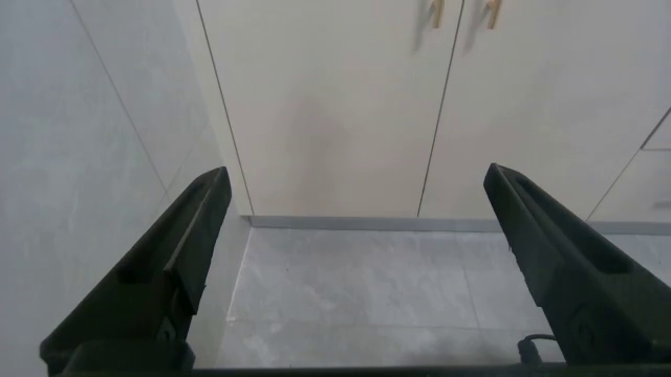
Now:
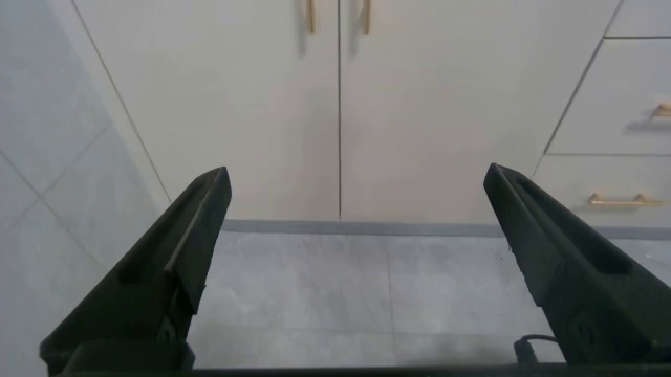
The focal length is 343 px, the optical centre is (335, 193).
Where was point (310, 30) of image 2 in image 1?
[435, 26]
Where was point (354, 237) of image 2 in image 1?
[423, 233]
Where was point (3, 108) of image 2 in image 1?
[140, 104]
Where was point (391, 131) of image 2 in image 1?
[489, 126]
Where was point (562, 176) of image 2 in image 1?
[648, 170]
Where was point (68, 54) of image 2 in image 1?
[183, 51]
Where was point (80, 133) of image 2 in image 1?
[188, 129]
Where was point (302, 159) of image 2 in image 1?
[394, 155]
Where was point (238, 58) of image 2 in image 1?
[353, 53]
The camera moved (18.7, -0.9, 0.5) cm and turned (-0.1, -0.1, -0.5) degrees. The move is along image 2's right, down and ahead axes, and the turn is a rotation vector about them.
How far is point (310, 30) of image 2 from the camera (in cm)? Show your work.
Same point in image 1: (435, 26)
Lens distortion: small
Corrected for the turn = (435, 26) rotated by (0.1, 0.1, 0.5) degrees = (437, 26)
Parallax in x = 437 - 310 = 127 px
Pixels from centre = 437 - 335 = 102 px
Depth = (focal length * move right - pixels from centre * move ahead) / parallax = (343 * 18.7 - 102 * 0.5) / 127 = (6414.1 - 51) / 127 = 6363.1 / 127 = 50.1 cm
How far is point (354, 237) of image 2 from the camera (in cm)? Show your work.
Same point in image 1: (423, 233)
Lens distortion: small
Corrected for the turn = (423, 233) rotated by (0.1, 0.1, 0.5) degrees = (423, 233)
Parallax in x = 423 - 354 = 69 px
Pixels from centre = 423 - 335 = 88 px
Depth = (focal length * move right - pixels from centre * move ahead) / parallax = (343 * 18.7 - 88 * 0.5) / 69 = (6414.1 - 44) / 69 = 6370.1 / 69 = 92.3 cm
